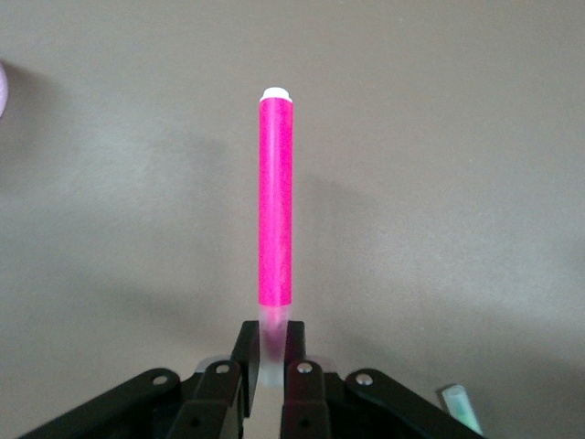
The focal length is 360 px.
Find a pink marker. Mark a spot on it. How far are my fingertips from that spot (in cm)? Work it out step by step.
Where the fingertips would meet: pixel (272, 357), depth ≈ 16.4 cm
Pink marker: pixel (275, 200), depth ≈ 14.7 cm
Forward = object depth - fingertip depth = 14.7 - 16.4 = -1.7 cm
Right of the fingertips ≈ 0.2 cm
Down from the fingertips ≈ -7.2 cm
Total distance = sqrt(forward^2 + right^2 + down^2) = sqrt((-1.7)^2 + 0.2^2 + (-7.2)^2) = 7.4 cm
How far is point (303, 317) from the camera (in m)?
0.250
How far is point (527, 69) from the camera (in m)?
0.268
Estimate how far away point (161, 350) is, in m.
0.245
